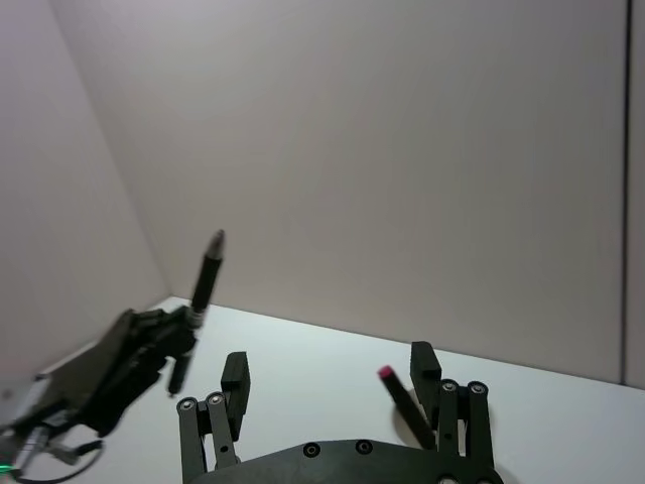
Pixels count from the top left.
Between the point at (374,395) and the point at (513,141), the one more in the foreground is the point at (513,141).
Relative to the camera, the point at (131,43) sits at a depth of 63.4 centimeters.
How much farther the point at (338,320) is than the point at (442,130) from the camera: 22.7 centimeters.
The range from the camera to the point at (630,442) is 42.2 centimeters.
